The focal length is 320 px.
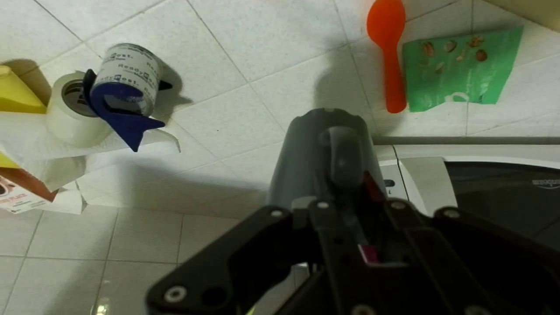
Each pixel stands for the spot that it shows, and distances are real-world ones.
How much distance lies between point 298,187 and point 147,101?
0.19 meters

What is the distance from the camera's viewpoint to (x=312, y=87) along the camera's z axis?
0.35m

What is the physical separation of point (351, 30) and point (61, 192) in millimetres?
497

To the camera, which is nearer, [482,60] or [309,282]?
[309,282]

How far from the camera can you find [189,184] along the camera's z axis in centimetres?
51.4

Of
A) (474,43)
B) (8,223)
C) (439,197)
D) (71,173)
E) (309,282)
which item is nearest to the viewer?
(309,282)

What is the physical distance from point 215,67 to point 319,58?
0.10 metres

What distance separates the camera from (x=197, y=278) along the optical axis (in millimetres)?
88

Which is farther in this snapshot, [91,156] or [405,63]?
[91,156]

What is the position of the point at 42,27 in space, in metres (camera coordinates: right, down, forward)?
(-0.207, -0.113, 0.277)

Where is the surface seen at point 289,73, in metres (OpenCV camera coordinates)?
(0.007, -0.088, 0.331)

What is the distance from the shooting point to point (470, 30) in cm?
29.7

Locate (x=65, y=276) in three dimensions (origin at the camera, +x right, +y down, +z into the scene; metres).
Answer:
(-0.326, 0.177, 0.483)

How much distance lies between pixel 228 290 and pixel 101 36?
28.7 cm

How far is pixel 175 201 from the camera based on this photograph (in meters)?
0.56

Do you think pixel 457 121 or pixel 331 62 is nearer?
pixel 331 62

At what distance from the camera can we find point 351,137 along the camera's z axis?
0.15 metres

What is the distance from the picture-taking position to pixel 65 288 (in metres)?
0.47

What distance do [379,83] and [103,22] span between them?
0.27 metres

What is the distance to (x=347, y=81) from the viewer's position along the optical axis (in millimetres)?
346

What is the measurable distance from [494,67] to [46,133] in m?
0.44

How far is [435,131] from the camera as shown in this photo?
42.7cm

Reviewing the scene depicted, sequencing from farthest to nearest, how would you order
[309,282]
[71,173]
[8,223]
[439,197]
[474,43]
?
1. [8,223]
2. [71,173]
3. [439,197]
4. [474,43]
5. [309,282]
